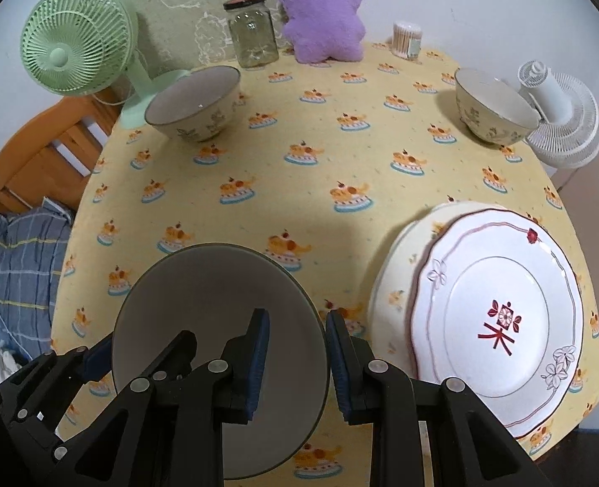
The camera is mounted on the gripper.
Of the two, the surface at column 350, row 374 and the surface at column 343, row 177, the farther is the surface at column 343, row 177.
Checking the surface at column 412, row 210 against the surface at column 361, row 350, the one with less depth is the surface at column 361, row 350.
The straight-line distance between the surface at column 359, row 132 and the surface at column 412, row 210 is 11.8 cm.
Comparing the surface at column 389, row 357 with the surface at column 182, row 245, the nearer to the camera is the surface at column 389, row 357.
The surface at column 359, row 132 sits 28.2 cm from the camera.
